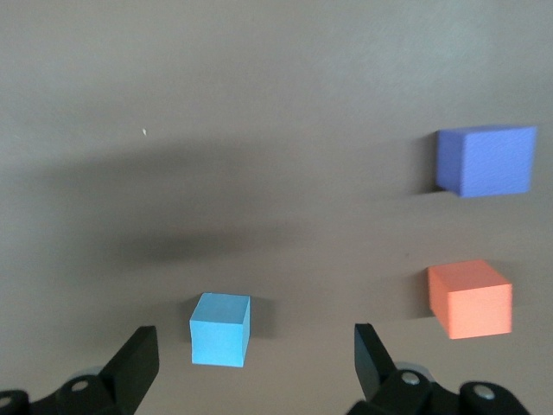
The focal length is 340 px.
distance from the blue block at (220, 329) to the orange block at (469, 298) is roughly 271 millimetres
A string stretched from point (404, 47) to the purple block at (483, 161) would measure 139 millimetres.
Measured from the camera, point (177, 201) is 403 millimetres away.
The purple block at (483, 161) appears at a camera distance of 306 millimetres.
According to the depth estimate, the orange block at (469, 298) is 353 millimetres from the camera.
